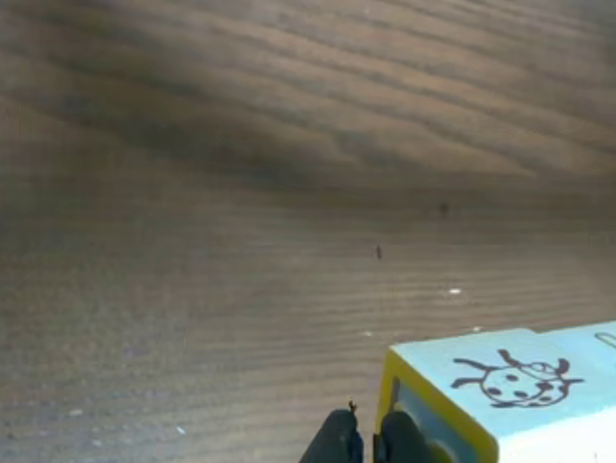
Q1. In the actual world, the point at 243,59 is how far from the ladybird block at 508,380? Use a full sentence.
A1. The straight-line distance between the point at 243,59 and the ladybird block at 508,380 is 171 millimeters.

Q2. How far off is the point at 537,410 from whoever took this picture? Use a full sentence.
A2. The point at 537,410 lies at roughly 90 millimeters from the camera.

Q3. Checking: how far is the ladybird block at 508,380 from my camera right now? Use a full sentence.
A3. The ladybird block at 508,380 appears at a camera distance of 99 millimeters.

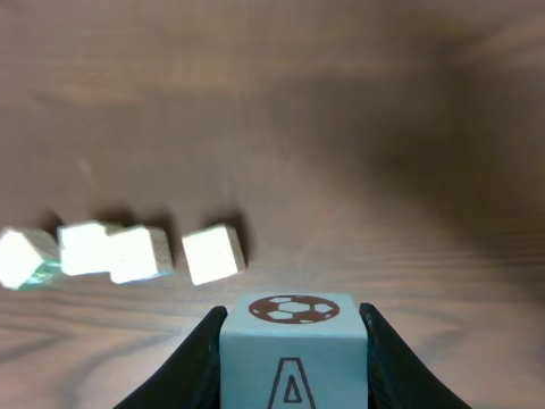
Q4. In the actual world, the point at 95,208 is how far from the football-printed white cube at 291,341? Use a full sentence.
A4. The straight-line distance between the point at 95,208 and the football-printed white cube at 291,341 is 254 millimeters.

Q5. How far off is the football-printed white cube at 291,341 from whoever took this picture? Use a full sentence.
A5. The football-printed white cube at 291,341 lies at roughly 75 millimeters from the camera.

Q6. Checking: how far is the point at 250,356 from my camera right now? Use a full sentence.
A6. The point at 250,356 appears at a camera distance of 75 millimeters.

